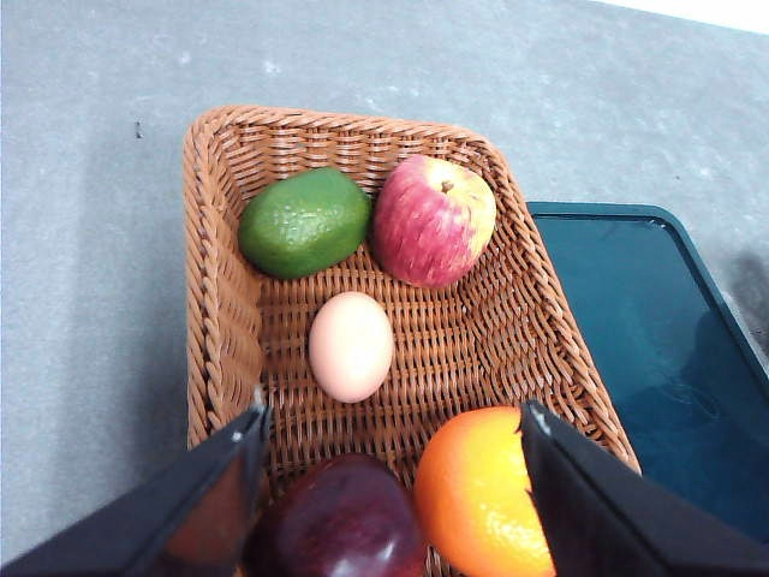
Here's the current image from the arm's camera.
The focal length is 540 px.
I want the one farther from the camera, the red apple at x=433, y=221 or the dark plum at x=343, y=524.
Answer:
The red apple, by depth.
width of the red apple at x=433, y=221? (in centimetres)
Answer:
Looks like 6.8 cm.
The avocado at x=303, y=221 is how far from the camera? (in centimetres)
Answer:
Its depth is about 28.6 cm.
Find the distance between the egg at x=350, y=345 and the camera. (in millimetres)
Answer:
271 mm.
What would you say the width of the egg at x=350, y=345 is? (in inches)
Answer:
Around 1.7 in, I'd say.
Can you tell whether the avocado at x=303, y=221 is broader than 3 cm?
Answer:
yep
